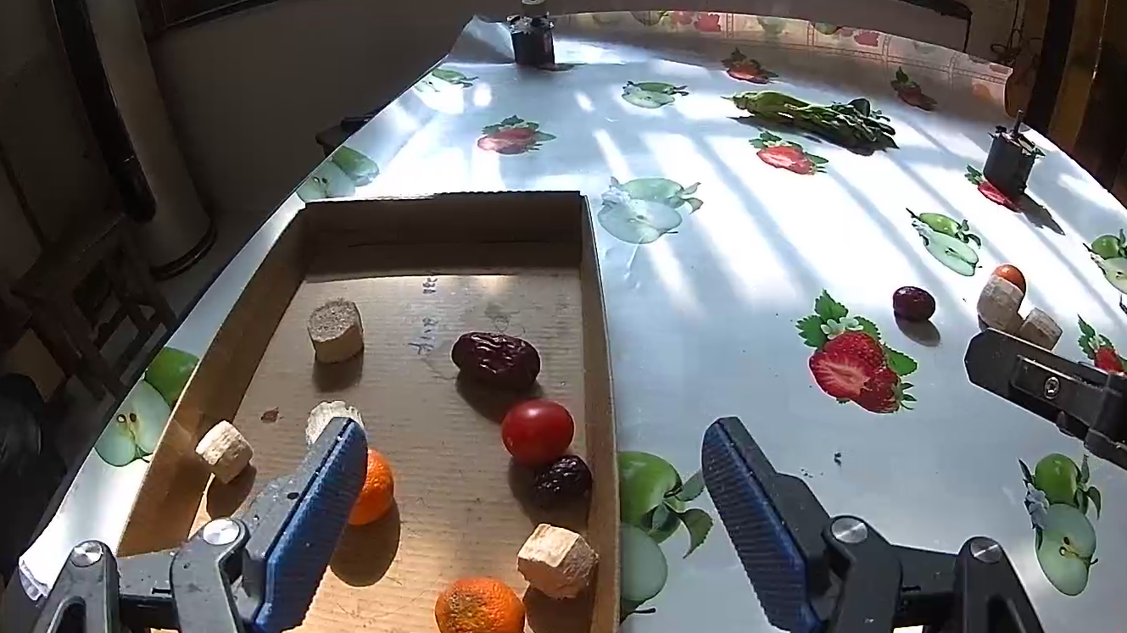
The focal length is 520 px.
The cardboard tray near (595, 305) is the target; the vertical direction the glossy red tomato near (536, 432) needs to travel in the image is up.
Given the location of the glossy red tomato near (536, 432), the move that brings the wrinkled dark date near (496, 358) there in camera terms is 2 cm right, 3 cm down and 4 cm back.
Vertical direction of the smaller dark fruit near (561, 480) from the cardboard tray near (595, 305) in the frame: down
